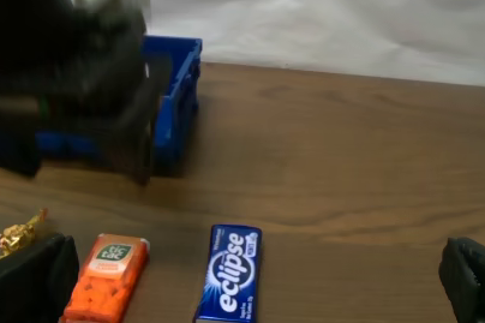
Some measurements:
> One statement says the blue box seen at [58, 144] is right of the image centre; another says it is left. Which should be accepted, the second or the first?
the second
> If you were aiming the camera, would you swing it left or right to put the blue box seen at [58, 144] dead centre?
left
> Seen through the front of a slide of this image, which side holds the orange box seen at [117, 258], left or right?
left
